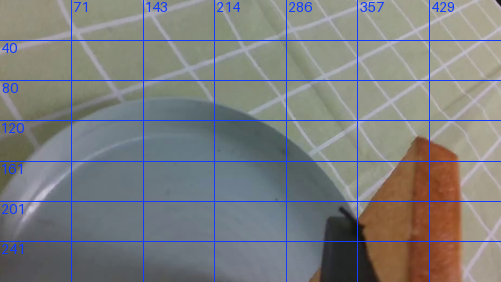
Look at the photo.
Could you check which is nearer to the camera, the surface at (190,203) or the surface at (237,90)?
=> the surface at (190,203)
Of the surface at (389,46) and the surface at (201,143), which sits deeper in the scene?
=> That would be the surface at (389,46).
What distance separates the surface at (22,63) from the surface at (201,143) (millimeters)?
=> I get 103 mm.
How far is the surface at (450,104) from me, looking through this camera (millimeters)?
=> Approximately 464 mm.
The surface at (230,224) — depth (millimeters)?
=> The surface at (230,224) sits about 271 mm away.
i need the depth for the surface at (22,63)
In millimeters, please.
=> Roughly 255 mm from the viewpoint.
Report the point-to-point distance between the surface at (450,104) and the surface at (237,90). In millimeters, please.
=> Roughly 239 mm in a straight line.
